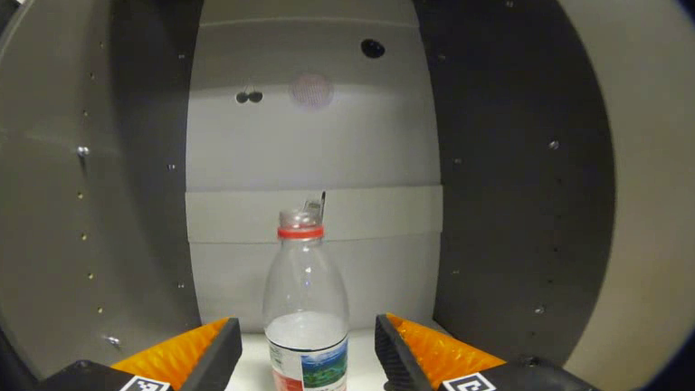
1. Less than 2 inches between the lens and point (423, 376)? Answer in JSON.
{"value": false}
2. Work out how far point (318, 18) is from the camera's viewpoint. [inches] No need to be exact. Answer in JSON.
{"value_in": 14}
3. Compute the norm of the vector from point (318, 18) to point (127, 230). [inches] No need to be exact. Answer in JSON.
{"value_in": 16}
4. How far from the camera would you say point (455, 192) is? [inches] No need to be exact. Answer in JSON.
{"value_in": 14}
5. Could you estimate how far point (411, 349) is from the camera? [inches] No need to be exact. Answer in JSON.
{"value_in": 4}
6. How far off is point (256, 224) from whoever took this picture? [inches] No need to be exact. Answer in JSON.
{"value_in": 14}
